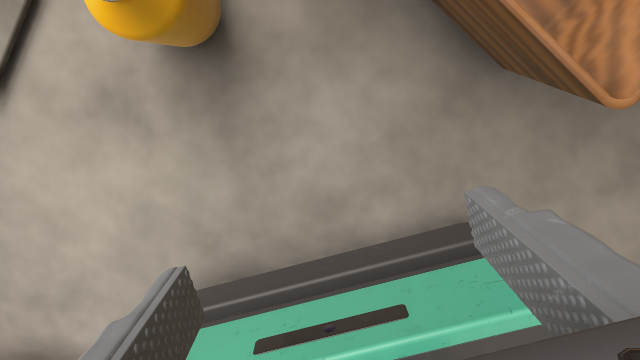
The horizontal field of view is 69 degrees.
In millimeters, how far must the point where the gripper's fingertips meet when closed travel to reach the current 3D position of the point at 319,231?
434

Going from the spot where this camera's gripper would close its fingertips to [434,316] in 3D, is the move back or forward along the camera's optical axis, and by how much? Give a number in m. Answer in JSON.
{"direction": "forward", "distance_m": 0.206}

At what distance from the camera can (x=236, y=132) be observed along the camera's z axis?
1.917 feet

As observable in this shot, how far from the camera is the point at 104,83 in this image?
569 millimetres

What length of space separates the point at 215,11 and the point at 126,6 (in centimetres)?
15.5

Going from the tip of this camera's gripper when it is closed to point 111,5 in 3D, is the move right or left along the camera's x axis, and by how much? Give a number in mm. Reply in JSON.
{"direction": "left", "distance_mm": 171}

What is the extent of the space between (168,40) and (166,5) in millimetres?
63

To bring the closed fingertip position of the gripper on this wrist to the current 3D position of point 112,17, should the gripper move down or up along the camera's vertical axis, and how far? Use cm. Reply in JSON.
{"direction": "up", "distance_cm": 16.4}

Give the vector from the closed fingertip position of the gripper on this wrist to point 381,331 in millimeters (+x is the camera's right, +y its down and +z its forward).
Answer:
(47, 96, 206)

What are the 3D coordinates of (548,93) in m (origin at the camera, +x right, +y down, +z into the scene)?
(0.280, -0.106, 0.575)

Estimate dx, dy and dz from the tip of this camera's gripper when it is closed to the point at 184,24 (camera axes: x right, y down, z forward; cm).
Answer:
(-12.9, -17.3, 24.9)

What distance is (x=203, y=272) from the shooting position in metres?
0.63

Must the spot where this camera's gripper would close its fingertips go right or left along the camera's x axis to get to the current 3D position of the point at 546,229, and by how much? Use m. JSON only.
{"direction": "right", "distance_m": 0.057}

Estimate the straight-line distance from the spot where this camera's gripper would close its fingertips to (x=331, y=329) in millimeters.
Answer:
248

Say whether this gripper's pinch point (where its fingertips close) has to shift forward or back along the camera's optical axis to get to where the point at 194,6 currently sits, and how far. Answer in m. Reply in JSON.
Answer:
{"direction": "forward", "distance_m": 0.250}

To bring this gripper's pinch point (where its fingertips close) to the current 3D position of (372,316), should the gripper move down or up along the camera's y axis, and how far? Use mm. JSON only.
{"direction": "down", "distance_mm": 91}

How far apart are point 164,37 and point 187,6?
0.04 meters

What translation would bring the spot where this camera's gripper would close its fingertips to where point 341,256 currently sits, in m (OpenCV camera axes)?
(0.022, 0.064, 0.391)

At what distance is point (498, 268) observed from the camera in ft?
0.51

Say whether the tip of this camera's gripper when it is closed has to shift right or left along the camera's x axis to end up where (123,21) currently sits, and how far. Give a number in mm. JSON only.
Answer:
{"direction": "left", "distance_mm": 167}
